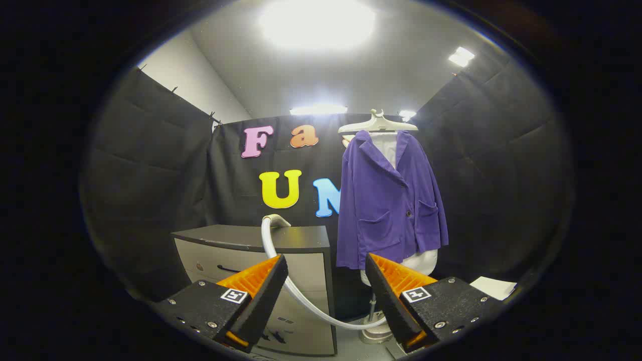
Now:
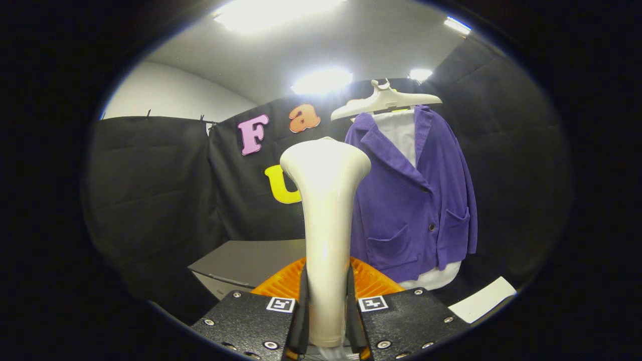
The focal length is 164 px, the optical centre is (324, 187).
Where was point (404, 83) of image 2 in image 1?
[392, 118]
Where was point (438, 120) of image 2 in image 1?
[413, 140]
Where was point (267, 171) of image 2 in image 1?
[261, 176]
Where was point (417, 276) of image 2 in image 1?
[401, 260]
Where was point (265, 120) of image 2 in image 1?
[270, 131]
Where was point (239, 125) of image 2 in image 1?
[246, 130]
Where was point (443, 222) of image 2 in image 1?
[417, 210]
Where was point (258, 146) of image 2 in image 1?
[258, 152]
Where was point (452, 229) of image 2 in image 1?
[425, 218]
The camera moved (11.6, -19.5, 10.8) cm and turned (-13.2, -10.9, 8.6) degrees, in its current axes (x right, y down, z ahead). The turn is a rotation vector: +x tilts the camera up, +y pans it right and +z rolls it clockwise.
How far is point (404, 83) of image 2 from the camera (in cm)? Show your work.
In image 1: (392, 118)
Lens distortion: too large to triangulate
Estimated depth ≈ 96.5 cm
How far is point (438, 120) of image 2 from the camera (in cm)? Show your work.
In image 1: (413, 140)
Lens distortion: too large to triangulate
Estimated depth ≈ 36.2 cm
